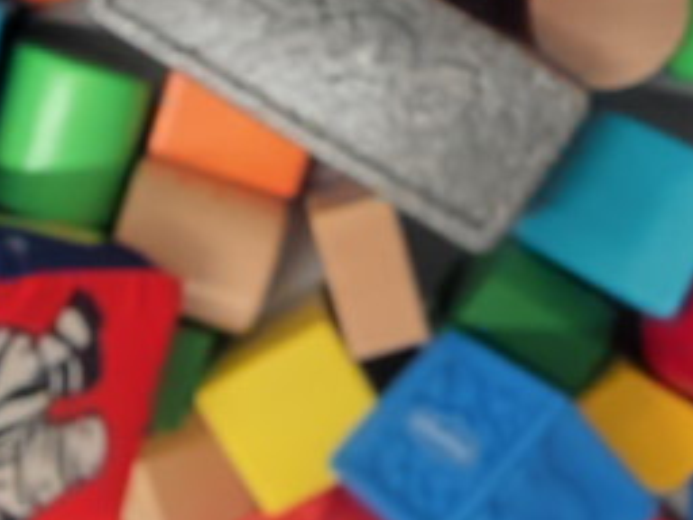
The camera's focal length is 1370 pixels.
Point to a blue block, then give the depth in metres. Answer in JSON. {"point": [494, 475], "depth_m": 0.353}
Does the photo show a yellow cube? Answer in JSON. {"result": true}
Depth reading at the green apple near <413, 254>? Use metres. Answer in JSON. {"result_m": null}
